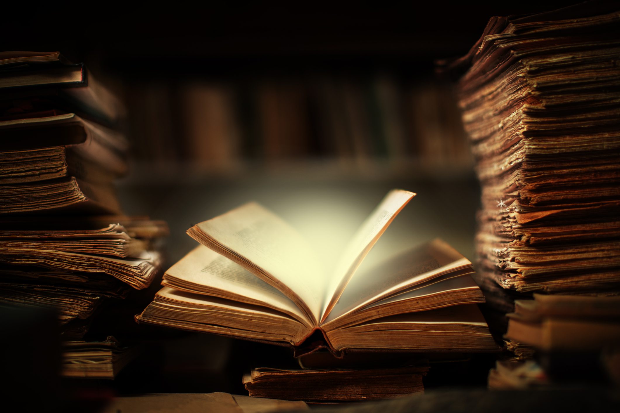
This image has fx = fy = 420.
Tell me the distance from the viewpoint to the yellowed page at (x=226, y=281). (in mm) 341 mm.
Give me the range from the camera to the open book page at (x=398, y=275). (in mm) 356 mm.
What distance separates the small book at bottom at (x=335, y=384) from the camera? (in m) 0.329 m.
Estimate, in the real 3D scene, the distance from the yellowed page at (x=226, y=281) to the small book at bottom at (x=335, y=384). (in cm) 11.9 cm.
